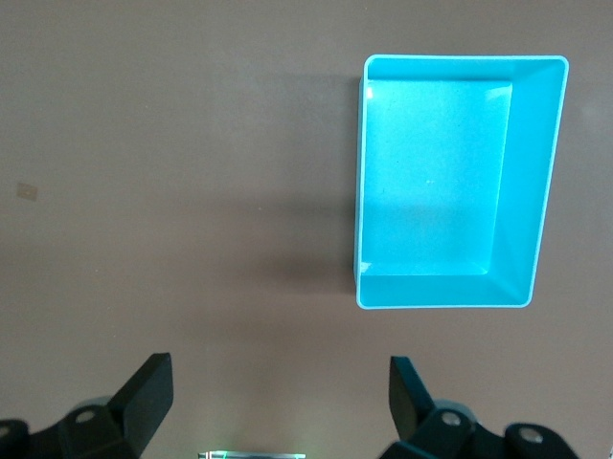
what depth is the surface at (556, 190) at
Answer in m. 0.573 m
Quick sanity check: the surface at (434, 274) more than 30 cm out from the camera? yes
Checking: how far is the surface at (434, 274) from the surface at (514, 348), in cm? 20.5 cm
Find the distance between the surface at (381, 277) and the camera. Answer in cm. 59.3 cm
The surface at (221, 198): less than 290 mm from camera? no
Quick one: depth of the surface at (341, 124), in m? 0.545 m
